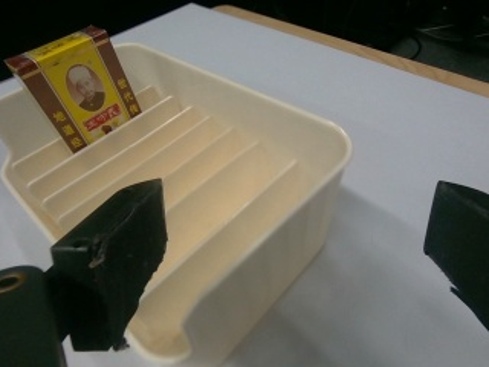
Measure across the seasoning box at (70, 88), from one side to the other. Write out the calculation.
Actual size ~ 5.6 cm
Edge pixels: (41, 105), (118, 62)
Size in the image = sqrt((118 - 41)**2 + (105 - 62)**2) = 88 px
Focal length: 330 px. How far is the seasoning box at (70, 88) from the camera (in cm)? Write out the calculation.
Distance = focal length * actual size / size in the image = 330 * 5.6 / 88 = 21.0 cm
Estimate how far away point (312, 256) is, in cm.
22.3
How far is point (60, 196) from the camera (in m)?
0.21
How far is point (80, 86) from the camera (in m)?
0.22
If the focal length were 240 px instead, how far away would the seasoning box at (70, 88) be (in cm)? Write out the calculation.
Distance = focal length * actual size / size in the image = 240 * 5.6 / 88 = 15.3 cm
